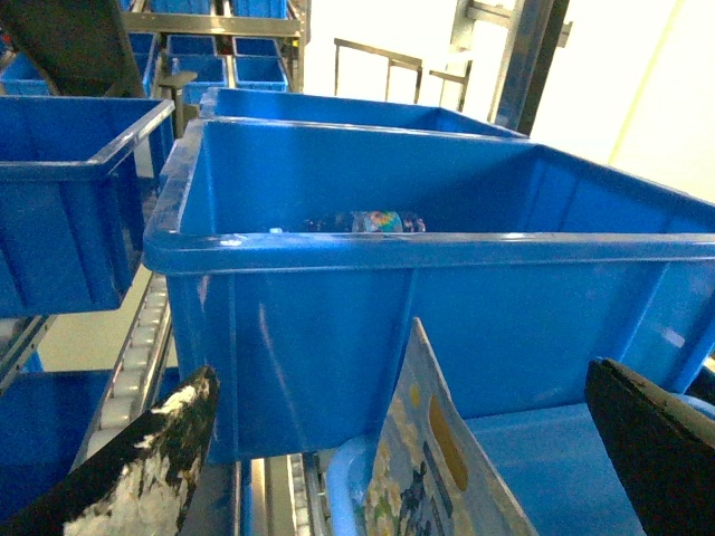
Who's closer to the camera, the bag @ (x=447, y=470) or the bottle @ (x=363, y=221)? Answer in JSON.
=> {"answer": "bag"}
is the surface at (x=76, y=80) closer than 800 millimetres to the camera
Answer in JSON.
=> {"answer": false}
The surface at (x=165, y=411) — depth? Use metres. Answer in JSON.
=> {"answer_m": 0.079}
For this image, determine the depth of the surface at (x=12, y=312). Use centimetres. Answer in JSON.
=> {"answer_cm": 47.4}
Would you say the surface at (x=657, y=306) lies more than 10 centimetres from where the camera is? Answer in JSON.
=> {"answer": true}
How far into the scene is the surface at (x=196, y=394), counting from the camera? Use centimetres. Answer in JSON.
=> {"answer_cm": 8.5}
